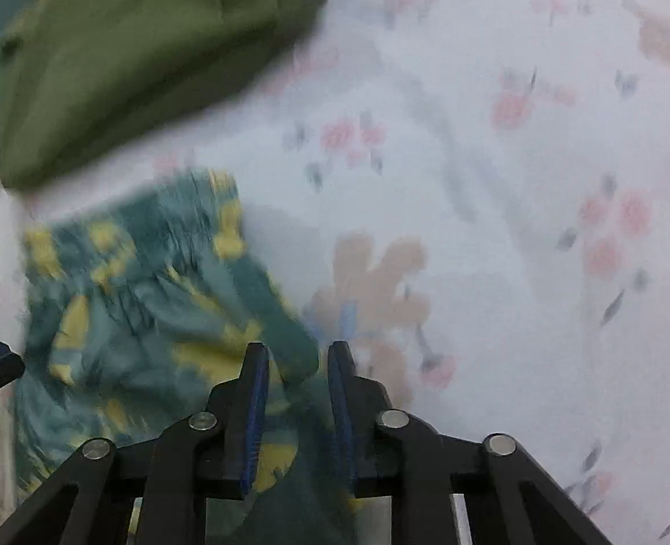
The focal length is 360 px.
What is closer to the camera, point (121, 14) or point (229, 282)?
point (229, 282)

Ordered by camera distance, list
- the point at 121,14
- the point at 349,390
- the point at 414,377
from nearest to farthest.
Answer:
1. the point at 349,390
2. the point at 414,377
3. the point at 121,14

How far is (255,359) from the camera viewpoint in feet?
0.324

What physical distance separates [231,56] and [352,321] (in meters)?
0.147

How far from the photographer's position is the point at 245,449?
69mm

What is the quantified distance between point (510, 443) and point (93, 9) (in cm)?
31.4

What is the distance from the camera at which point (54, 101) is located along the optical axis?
0.162m

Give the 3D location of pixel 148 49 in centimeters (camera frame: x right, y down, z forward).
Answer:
(-9.8, -12.2, 14.5)

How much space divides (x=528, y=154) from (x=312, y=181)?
0.090 meters

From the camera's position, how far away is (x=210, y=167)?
0.522ft

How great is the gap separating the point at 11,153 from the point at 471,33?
324mm

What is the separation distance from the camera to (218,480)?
0.061 m

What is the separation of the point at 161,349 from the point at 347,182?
0.323 ft

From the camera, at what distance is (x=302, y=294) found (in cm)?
13.3

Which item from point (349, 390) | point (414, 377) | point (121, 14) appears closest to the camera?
point (349, 390)

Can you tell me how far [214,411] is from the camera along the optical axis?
8.0 cm

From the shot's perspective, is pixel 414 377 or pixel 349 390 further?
pixel 414 377

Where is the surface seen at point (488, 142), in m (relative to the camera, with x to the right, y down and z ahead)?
(0.062, -0.051, 0.125)

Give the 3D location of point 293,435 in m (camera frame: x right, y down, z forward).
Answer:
(-0.013, 0.055, 0.111)

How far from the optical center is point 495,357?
0.109 m

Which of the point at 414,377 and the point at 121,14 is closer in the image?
the point at 414,377

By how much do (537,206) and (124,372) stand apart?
173 mm

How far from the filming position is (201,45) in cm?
14.6
